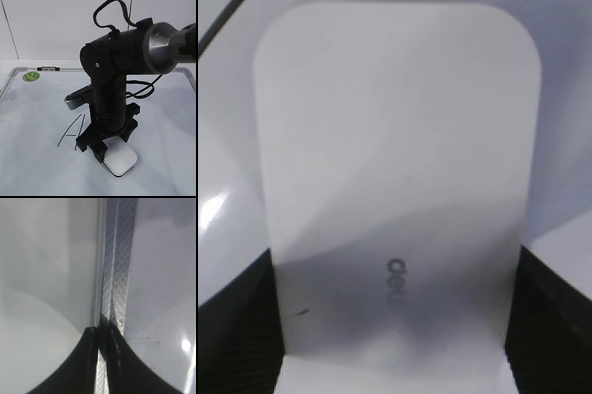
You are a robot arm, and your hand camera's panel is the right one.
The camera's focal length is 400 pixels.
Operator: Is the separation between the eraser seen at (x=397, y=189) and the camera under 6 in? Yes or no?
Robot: Yes.
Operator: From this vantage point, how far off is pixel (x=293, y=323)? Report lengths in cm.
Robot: 10.5 cm.
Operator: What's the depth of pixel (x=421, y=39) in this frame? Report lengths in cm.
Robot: 8.0 cm.
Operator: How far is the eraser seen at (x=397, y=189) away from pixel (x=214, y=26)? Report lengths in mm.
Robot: 74 mm.
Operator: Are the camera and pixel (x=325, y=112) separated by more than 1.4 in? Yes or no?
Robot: Yes.
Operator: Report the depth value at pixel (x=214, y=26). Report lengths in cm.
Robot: 11.5 cm.
